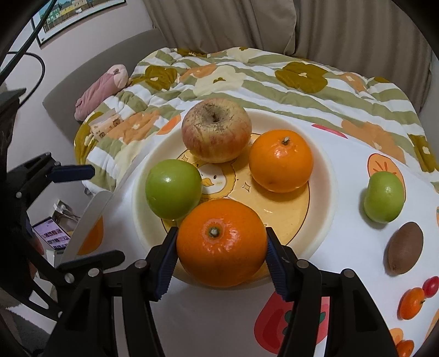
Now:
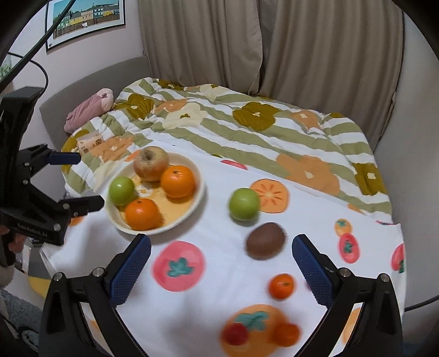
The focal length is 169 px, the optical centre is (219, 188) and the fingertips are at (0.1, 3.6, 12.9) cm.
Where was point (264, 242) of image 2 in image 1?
[411, 253]
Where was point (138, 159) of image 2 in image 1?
[194, 122]
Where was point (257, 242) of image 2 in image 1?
[404, 252]
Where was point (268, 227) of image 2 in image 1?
[411, 230]
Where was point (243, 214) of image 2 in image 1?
[388, 214]
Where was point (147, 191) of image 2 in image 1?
[214, 182]
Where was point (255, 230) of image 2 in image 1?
[396, 235]
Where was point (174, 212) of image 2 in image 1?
[283, 220]
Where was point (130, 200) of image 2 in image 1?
[194, 206]
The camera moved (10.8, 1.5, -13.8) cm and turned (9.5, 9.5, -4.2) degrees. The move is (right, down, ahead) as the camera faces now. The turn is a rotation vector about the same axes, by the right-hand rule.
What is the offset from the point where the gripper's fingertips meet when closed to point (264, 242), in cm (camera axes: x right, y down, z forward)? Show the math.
Match in image 1: (411, 253)
Lens distortion: too large to triangulate
Estimated depth ≈ 22.2 cm
Right of the camera ≈ 6.3 cm
Down from the camera ≈ 7.6 cm
Offset = (right, down, depth) - fingertips = (6.3, 7.6, 22.2) - (0.1, 3.6, 12.9) = (6.2, 4.0, 9.3) cm
Would the fingertips close on that exact spot? no
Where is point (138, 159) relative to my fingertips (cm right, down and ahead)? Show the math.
Match in image 1: (194, 122)
Lens distortion: too large to triangulate
Estimated depth ≈ 29.0 cm
Right of the camera ≈ -15.2 cm
Down from the camera ≈ -5.4 cm
Offset = (right, down, depth) - fingertips = (-15.2, -5.4, 29.0) - (0.1, 3.6, 12.9) = (-15.3, -9.0, 16.1) cm
Would the fingertips close on that exact spot? no
